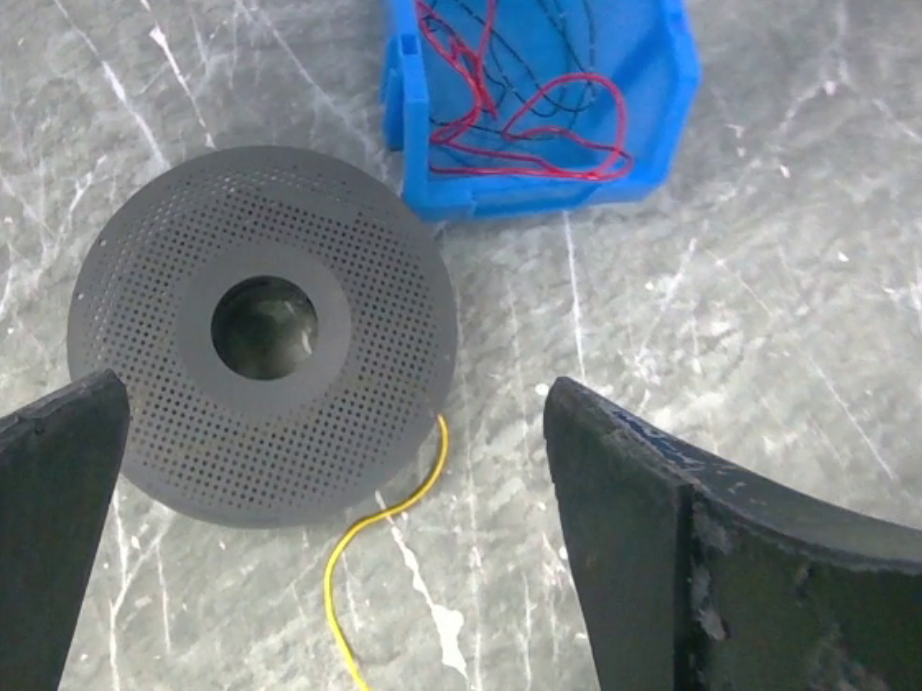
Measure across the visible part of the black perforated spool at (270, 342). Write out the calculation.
Actual size ≈ 19.7 cm
Edge pixels: (178, 168), (356, 502)
Size in the image = √((356 - 178)² + (502 - 168)²) = 378 px
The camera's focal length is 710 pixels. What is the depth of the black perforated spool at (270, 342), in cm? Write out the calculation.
Distance = focal length × actual size / size in the image = 710 × 19.7 / 378 = 37.0 cm
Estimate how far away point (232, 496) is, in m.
0.347
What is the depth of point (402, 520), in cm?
41.3
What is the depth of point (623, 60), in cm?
41.2
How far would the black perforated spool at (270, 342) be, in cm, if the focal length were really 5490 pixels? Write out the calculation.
Distance = focal length × actual size / size in the image = 5490 × 19.7 / 378 = 286.1 cm
